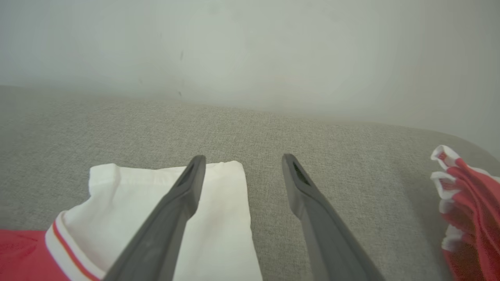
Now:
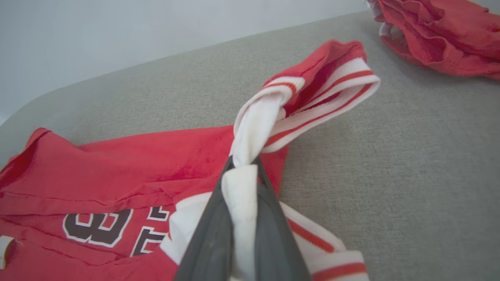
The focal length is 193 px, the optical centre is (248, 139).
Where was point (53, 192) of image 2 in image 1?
out of view
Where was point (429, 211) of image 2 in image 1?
out of view
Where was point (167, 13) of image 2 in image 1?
[123, 36]
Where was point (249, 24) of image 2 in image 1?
[228, 84]
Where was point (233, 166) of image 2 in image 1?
moved
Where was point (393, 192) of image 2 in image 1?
out of view
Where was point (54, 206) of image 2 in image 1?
out of view
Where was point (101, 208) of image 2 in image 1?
out of view
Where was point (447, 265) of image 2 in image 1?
out of view
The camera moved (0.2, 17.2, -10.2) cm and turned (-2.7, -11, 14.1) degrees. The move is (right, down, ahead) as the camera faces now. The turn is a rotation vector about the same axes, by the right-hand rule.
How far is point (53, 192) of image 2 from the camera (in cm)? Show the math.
Match in image 1: out of view, so can't triangulate
Depth ≈ 19.3 cm
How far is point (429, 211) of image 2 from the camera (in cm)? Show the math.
Match in image 1: out of view, so can't triangulate
Depth ≈ 12.2 cm
